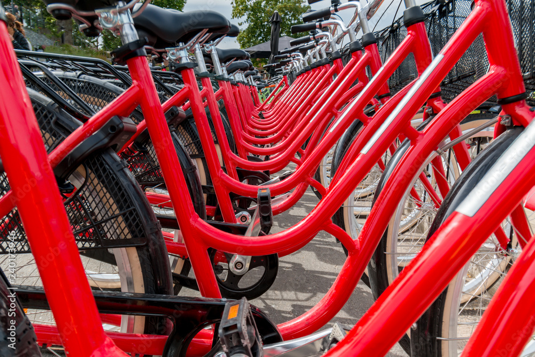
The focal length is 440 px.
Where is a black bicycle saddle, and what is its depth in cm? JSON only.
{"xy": [177, 25], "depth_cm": 95.5}
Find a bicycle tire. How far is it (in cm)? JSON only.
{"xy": [153, 176], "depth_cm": 115.5}
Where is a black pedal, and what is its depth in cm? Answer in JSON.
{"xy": [265, 210], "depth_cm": 103.2}
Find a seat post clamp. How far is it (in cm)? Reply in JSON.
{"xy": [129, 51], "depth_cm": 77.7}
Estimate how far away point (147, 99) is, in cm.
79.8
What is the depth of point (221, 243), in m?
0.880
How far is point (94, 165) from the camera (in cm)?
77.6
